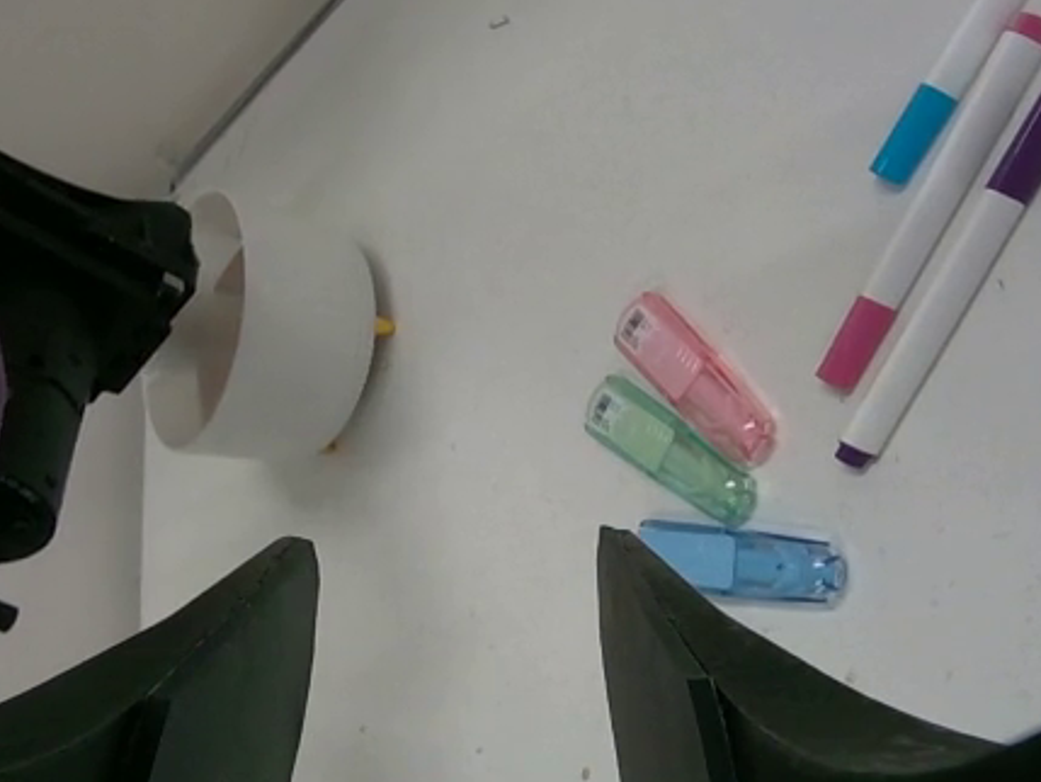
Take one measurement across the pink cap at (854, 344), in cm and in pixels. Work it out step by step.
Physical size ≈ 2.9 cm
Opposite edges: (832, 384), (878, 304)
Apparent size = √((878 − 832)² + (384 − 304)²) = 92 px
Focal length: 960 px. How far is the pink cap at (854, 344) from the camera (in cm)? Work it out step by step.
Distance = focal length × physical size / apparent size = 960 × 2.9 / 92 = 30.3 cm
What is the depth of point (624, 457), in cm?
38.2
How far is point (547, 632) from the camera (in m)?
0.417
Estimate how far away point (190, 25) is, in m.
0.700
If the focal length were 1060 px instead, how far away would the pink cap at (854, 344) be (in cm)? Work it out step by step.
Distance = focal length × physical size / apparent size = 1060 × 2.9 / 92 = 33.4 cm
